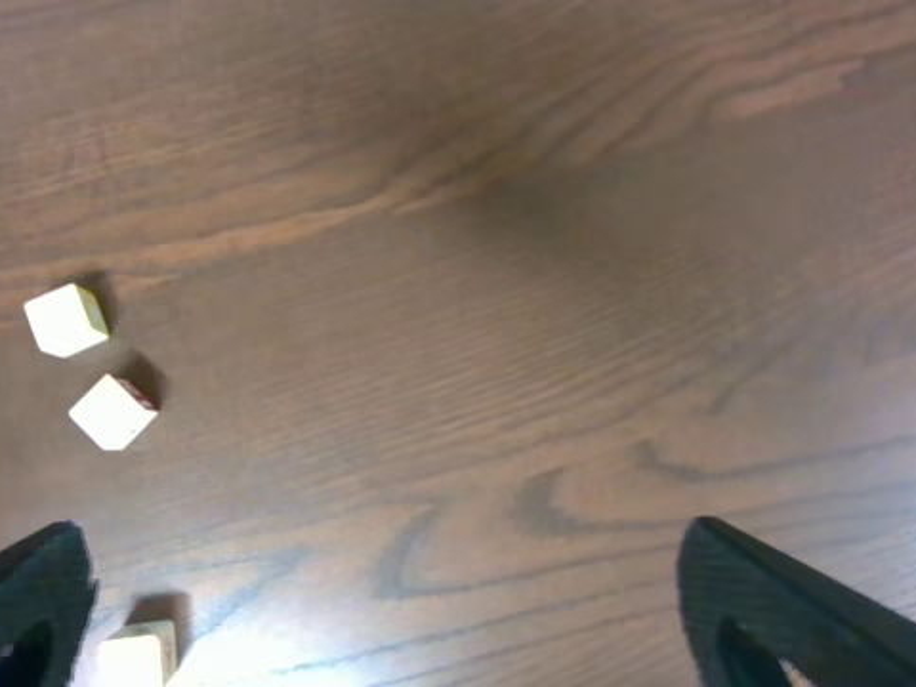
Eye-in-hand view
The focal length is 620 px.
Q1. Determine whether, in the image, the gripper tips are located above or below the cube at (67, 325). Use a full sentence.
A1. The gripper tips appear below the cube at (67, 325) in the image.

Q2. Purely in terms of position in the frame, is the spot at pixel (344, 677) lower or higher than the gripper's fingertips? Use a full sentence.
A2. The spot at pixel (344, 677) is lower in the frame.

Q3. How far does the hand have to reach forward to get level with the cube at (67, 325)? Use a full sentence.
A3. The along-axis distance from the fingertips to the cube at (67, 325) works out to 24.8 centimetres.

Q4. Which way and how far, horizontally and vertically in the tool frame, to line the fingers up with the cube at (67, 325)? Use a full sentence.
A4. The sideways and vertical offset from the gripper's axis to the cube at (67, 325) is 17.5 centimetres to the left and 6.6 centimetres down.

